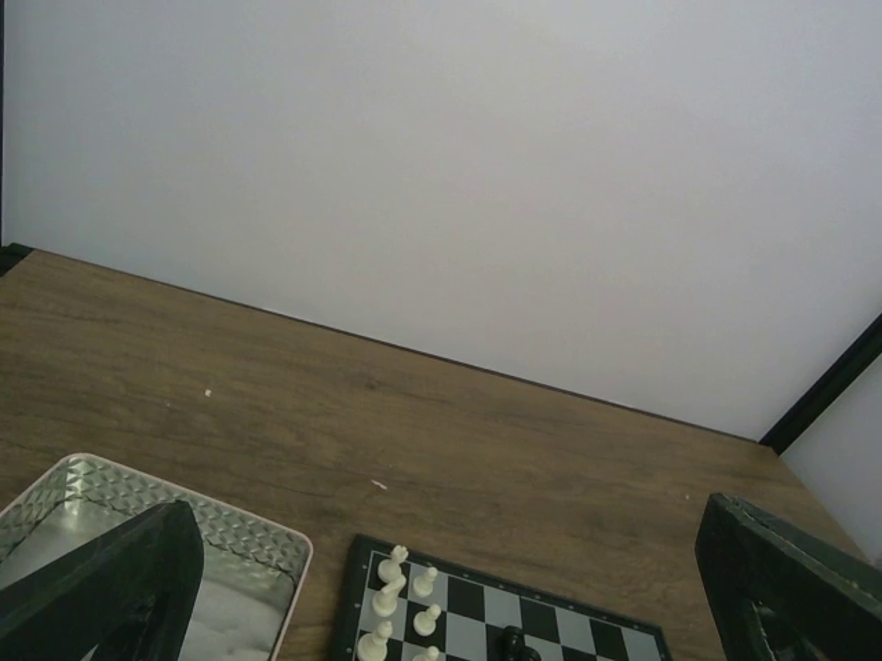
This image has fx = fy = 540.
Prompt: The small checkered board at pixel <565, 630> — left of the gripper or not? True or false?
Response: False.

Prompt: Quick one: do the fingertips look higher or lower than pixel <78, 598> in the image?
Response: Higher.

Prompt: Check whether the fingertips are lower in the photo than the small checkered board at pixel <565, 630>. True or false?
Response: False.

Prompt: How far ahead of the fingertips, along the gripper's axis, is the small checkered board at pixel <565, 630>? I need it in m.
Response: About 0.218 m.

